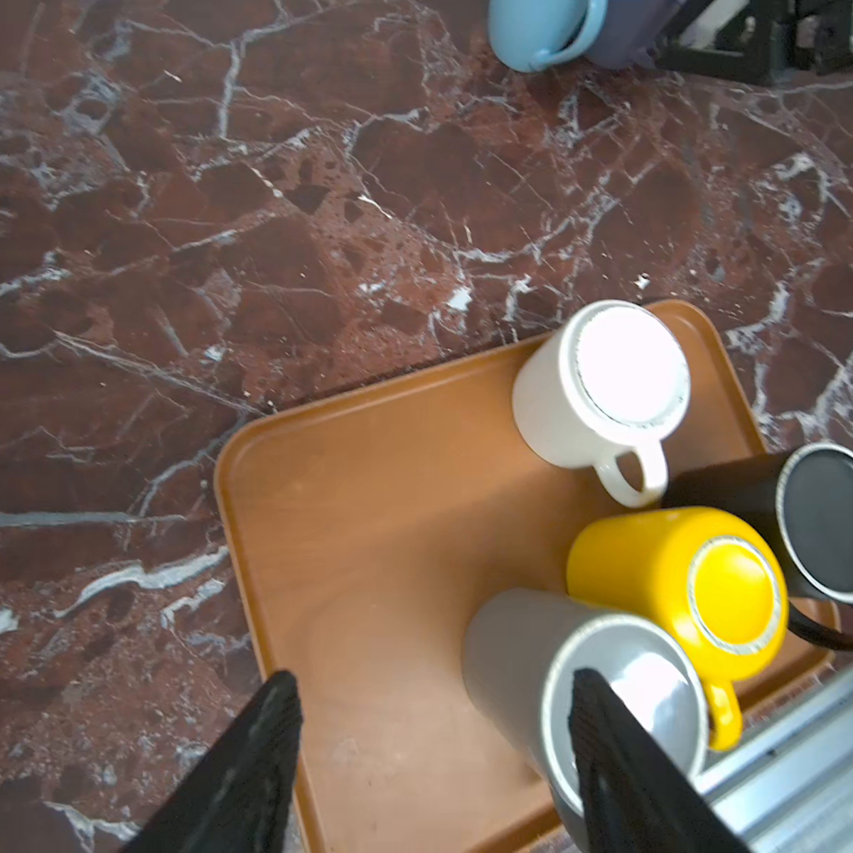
Question: If someone meant to list the yellow ceramic mug near [682, 566] and the round grey ceramic mug near [535, 635] from left to right but mistakenly went right to left, which would they name first, the round grey ceramic mug near [535, 635] or the yellow ceramic mug near [682, 566]?
a: the yellow ceramic mug
b: the round grey ceramic mug
Answer: a

Question: A lid slides in horizontally and hides the yellow ceramic mug near [682, 566] only after hiding the round grey ceramic mug near [535, 635]. From which side of the image does it enter: right or left?
a: right
b: left
Answer: b

